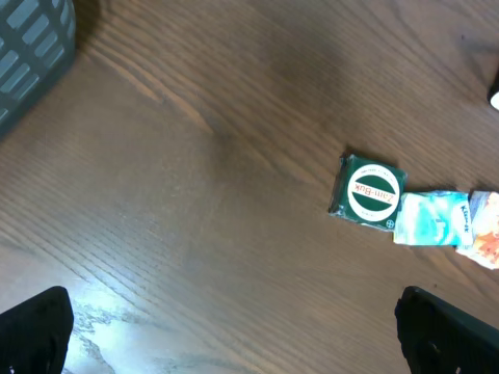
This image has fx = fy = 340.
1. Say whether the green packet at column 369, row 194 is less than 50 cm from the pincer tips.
yes
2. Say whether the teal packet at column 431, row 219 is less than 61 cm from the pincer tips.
yes
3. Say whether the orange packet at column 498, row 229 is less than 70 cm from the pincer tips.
yes
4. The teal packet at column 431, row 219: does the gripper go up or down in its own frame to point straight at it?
down
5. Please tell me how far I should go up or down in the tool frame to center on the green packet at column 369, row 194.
7.9 cm down
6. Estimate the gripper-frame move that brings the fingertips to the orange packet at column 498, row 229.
27.3 cm to the right, 11.6 cm down and 21.8 cm forward
